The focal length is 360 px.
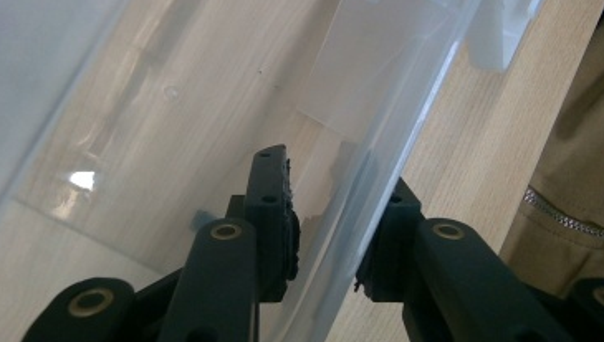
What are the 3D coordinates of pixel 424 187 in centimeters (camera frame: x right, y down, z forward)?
(5.7, 0.8, 17.1)

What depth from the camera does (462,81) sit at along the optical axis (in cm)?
17.9

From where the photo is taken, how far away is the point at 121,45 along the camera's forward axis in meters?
0.159

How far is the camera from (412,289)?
0.265 feet

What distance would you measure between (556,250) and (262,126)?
0.176m

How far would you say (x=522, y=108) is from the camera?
18.1 cm

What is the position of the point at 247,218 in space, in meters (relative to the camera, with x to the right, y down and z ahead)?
(-0.013, 0.011, 0.081)

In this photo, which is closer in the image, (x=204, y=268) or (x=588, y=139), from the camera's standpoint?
(x=204, y=268)

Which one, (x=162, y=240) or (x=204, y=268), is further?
(x=162, y=240)

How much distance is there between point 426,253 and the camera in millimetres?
72

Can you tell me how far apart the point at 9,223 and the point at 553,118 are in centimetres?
25.7

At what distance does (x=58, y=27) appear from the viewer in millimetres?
156

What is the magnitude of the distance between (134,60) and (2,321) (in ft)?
0.408

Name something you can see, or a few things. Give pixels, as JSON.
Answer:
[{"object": "box wall", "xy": [386, 139]}]

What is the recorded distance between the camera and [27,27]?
0.507 feet

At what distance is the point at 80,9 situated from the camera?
15.8cm

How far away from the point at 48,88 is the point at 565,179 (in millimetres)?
271

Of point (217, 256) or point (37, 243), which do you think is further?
point (37, 243)
